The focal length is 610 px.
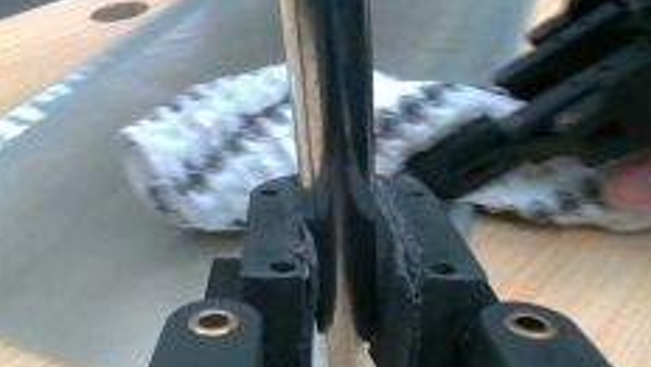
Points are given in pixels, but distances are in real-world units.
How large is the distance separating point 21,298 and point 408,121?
0.540ft

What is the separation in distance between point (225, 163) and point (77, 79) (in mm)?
216

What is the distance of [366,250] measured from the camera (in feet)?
0.285

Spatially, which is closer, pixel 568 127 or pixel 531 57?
pixel 568 127

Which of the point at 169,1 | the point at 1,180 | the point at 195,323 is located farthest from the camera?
the point at 169,1

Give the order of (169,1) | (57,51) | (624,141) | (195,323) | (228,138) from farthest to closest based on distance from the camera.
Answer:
1. (169,1)
2. (57,51)
3. (228,138)
4. (624,141)
5. (195,323)

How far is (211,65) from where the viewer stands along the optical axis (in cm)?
40.4

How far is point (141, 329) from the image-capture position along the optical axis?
8.36 inches

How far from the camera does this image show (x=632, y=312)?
0.210 metres

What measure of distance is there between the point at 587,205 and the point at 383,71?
0.176 m

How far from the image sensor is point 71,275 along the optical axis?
237mm

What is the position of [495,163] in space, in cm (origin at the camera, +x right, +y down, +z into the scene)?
(6.1, -0.7, 22.5)

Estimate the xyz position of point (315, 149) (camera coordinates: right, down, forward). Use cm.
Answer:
(-0.1, -0.4, 8.1)

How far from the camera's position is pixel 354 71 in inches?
2.99

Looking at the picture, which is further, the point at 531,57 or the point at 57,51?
the point at 57,51

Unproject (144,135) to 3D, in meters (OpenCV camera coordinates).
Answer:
(-0.071, -0.019, 0.235)

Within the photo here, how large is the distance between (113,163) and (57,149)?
0.132ft

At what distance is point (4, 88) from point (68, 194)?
0.168 m

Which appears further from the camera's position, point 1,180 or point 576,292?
point 1,180

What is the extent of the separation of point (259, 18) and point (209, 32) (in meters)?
0.044

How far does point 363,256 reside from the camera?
87 millimetres

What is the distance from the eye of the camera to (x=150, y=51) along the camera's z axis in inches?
16.97

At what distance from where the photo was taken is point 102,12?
0.518 meters
